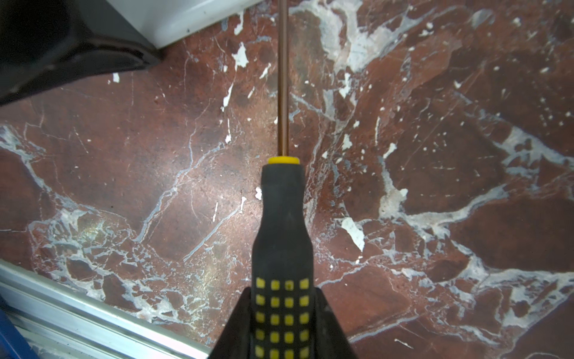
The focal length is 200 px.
what depth is pixel (277,21) at
Use centimeters. Just the number. Answer: 11.7
Estimate depth: pixel (502,257). Use centimeters. Just the number. Answer: 14.3
What's the depth of pixel (471,78) in this frame (centimeters)? Just the number. Answer: 11.8
